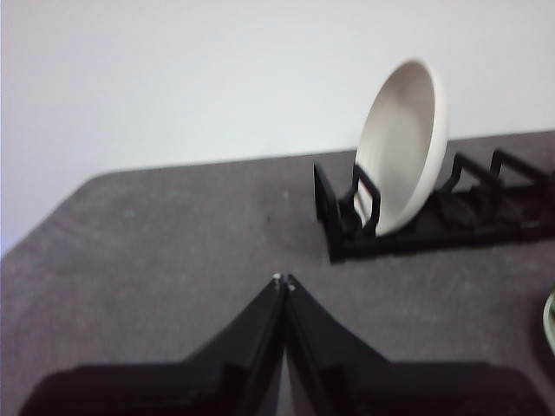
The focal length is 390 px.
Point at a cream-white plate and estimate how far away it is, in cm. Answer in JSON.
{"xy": [401, 144], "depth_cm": 46.5}
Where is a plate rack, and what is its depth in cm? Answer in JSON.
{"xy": [434, 216], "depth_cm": 50.1}
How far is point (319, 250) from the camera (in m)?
0.461
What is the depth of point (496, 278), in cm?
39.0
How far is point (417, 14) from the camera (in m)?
0.706
